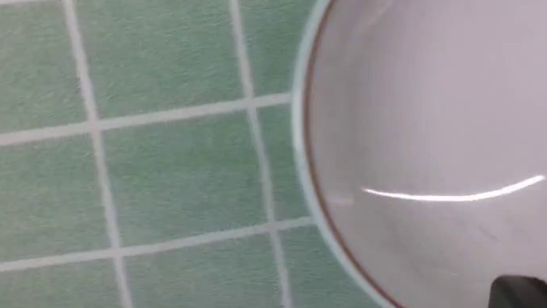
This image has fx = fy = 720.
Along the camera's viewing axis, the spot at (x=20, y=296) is 21.4 centimeters out.
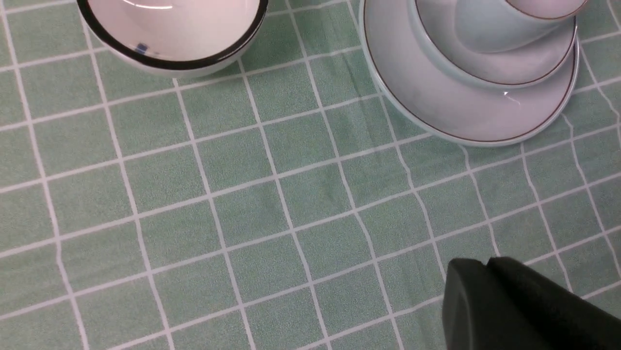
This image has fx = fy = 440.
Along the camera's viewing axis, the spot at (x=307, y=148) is 32.0 centimeters out.
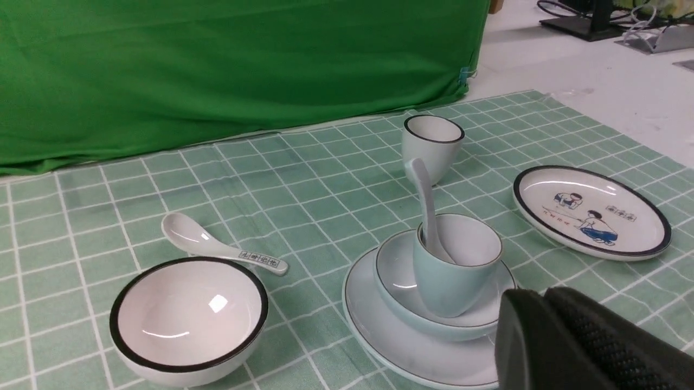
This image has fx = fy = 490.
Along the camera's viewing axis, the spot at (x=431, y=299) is 43.4 centimeters out.
